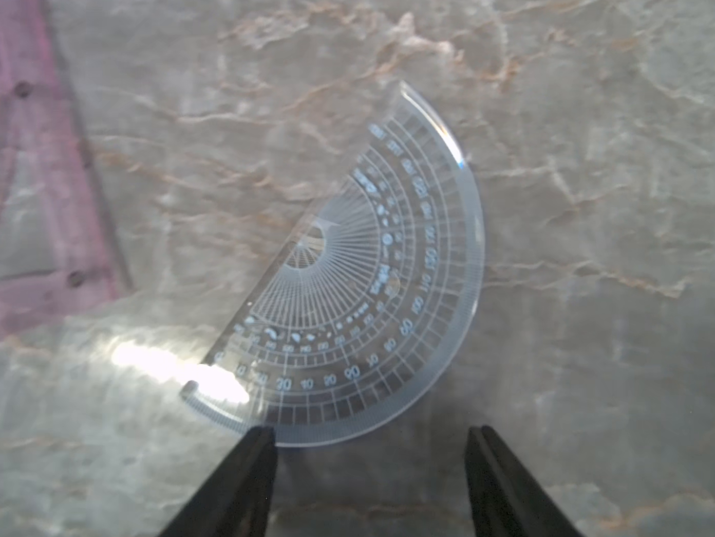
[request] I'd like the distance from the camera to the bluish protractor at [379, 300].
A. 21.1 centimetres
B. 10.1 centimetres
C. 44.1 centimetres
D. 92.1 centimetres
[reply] B.
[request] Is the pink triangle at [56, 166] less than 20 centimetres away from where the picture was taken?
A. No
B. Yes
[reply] B.
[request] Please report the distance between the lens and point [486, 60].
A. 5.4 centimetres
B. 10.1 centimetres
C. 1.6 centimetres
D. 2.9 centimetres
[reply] B.
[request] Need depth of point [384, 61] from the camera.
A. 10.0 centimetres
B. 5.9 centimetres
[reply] A.
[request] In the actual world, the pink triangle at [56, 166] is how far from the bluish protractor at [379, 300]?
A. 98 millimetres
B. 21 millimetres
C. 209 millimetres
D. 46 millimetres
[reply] A.
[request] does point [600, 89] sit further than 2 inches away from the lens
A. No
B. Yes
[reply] B.
